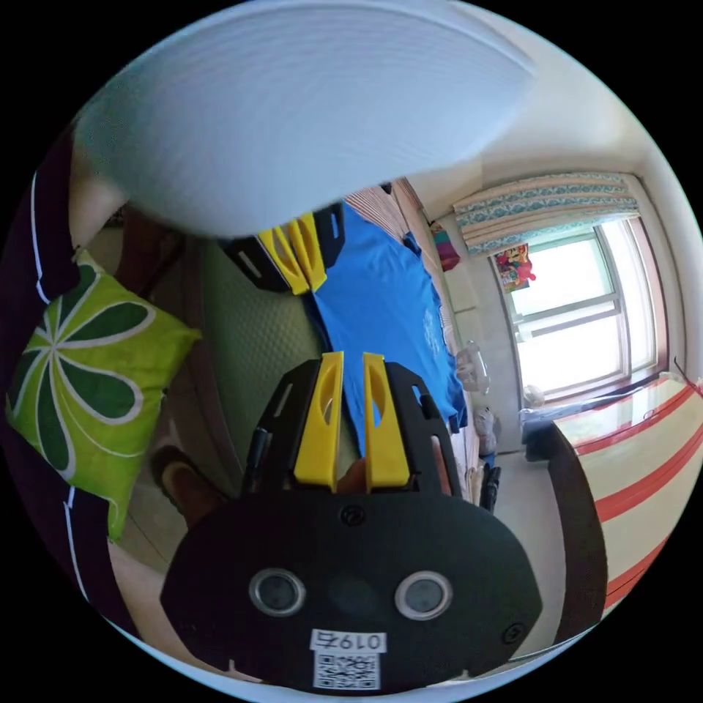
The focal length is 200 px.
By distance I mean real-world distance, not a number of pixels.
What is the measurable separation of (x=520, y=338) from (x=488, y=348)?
1.916 feet

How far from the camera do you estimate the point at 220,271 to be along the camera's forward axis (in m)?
0.306

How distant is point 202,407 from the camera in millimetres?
746

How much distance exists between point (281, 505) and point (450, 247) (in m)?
3.326

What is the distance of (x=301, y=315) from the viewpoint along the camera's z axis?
1.054 feet

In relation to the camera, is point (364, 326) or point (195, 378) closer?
point (364, 326)

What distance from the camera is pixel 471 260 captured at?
249.4 cm

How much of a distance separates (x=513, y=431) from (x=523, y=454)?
0.439 m

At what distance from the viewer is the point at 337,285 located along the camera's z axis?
376mm

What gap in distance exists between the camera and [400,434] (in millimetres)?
74

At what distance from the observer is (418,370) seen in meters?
0.626

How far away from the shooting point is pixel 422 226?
6.752ft

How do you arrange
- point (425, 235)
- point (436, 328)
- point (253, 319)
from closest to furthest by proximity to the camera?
point (253, 319)
point (436, 328)
point (425, 235)

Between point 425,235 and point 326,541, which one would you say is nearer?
point 326,541

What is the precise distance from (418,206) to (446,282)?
44.45 inches

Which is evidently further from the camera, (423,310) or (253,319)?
(423,310)

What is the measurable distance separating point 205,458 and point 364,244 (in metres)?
1.024

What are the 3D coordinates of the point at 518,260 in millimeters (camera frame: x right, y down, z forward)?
(2429, -1425, 2268)

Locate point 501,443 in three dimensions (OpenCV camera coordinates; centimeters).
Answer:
(229.5, 135.4, 257.2)

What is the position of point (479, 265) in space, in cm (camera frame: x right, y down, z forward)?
(177.7, -130.1, 245.6)

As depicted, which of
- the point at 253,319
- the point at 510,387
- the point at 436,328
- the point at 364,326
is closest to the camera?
the point at 253,319

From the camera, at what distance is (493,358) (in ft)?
8.380

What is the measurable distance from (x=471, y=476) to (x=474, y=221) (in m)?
2.980
